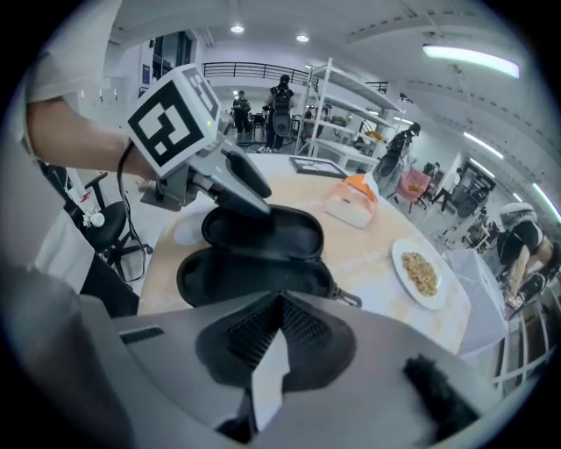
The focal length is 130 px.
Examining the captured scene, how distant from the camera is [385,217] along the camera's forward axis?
0.984 feet

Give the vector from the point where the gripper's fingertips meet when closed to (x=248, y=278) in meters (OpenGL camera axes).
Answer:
(-0.033, -0.011, -0.040)

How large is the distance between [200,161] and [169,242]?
147mm

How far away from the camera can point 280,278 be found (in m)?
0.151

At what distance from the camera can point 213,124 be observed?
86mm

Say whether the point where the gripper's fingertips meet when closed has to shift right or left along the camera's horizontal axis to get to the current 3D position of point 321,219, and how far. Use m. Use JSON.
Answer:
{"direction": "right", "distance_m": 0.082}

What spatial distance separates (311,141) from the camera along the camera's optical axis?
5.993ft

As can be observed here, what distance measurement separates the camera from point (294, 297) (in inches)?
3.73

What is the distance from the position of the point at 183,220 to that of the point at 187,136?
7.02 inches

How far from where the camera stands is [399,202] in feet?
8.039

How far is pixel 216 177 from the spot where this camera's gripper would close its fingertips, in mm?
113

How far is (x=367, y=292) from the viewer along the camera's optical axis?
15.0 cm

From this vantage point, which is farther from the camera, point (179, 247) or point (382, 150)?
point (382, 150)

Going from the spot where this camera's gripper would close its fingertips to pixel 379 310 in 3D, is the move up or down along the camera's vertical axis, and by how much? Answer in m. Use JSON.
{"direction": "down", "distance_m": 0.060}

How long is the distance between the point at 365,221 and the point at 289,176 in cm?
25.2

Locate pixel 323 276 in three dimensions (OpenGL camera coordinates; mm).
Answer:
(50, -63, -150)

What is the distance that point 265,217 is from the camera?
163 millimetres

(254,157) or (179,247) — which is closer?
(179,247)

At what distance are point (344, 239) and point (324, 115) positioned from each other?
8.245ft

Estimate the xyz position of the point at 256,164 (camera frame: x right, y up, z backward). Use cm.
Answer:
(-9.2, 21.0, -43.2)

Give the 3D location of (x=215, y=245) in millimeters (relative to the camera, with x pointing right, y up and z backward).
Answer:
(-85, -26, -154)

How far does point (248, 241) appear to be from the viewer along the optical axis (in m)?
0.163

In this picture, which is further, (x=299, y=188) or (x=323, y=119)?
(x=323, y=119)

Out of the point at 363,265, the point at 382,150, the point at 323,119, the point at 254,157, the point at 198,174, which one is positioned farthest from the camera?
the point at 382,150

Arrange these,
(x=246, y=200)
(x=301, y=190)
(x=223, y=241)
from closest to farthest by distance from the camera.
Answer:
(x=246, y=200) → (x=223, y=241) → (x=301, y=190)

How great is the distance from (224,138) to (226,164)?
46 mm

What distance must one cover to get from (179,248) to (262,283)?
0.440 feet
